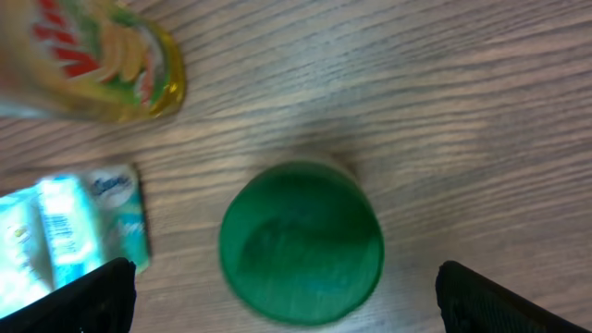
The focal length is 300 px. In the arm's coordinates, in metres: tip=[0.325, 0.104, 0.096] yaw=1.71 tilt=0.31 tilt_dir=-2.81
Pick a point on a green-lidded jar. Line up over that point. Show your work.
Green-lidded jar: pixel (302, 244)
Going straight down, the gripper lands at: (296, 250)
Error right in the image ≈ 0.002 m
Error up in the image ≈ 0.003 m
Image right, in the arm's axes = (cos(yaw), sin(yaw)) = (cos(1.71), sin(1.71)) = (-0.139, 0.990)
Image up, in the arm's axes = (-sin(yaw), cos(yaw)) = (-0.990, -0.139)
Move = error right · image right + error up · image up = 0.002 · (-0.139, 0.990) + 0.003 · (-0.990, -0.139) = (-0.003, 0.002) m
Target = tip + move = (0.325, 0.104) + (-0.003, 0.002) = (0.322, 0.106) m
Length of the move = √((-0.003)² + 0.002²) = 0.004 m
Lined up already (within 0.02 m)? 0.004 < 0.02, so yes
